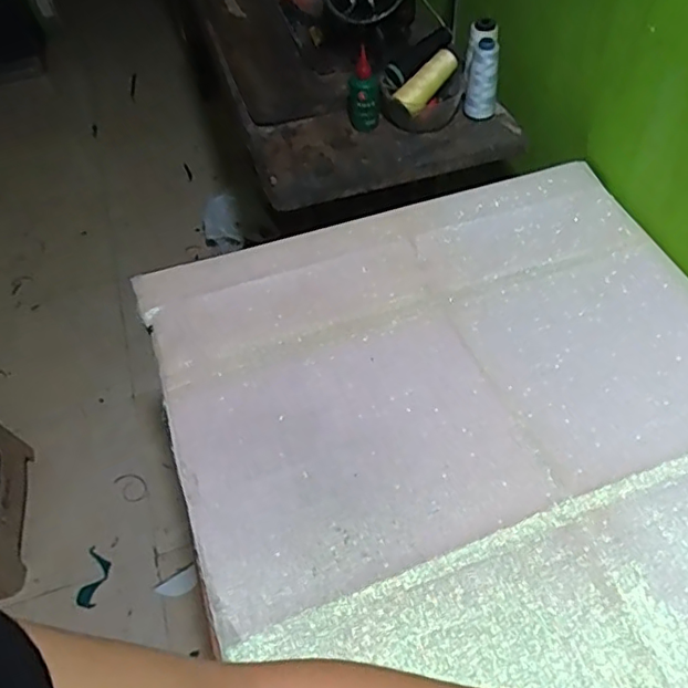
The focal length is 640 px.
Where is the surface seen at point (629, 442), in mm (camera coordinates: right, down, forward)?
(279, 97, 612)

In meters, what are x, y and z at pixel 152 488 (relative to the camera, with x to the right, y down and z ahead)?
(-0.421, 0.317, 1.446)

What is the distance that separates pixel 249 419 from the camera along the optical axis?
0.660 metres

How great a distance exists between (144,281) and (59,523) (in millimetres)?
858

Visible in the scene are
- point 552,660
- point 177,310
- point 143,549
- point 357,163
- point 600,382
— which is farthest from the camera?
point 143,549

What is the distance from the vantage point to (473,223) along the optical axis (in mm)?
800

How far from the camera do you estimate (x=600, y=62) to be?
810mm

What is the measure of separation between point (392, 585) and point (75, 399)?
1.275m

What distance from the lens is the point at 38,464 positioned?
150.8 centimetres

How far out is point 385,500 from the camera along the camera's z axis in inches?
23.42

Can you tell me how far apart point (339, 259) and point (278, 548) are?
35.0 centimetres

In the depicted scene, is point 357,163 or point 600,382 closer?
point 600,382

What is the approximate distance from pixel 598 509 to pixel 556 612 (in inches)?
4.06

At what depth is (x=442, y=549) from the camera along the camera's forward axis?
0.566 meters

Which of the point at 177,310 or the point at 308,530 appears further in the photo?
the point at 177,310

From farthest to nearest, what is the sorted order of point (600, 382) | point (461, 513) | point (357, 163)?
point (357, 163)
point (600, 382)
point (461, 513)

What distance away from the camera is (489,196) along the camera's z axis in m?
0.827

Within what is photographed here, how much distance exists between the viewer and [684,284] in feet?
2.346

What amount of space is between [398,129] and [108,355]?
42.64 inches

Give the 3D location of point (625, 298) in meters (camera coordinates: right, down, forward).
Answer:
(0.324, -0.053, 0.716)

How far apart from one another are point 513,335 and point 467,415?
0.121 metres

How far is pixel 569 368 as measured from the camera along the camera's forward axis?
2.202 feet
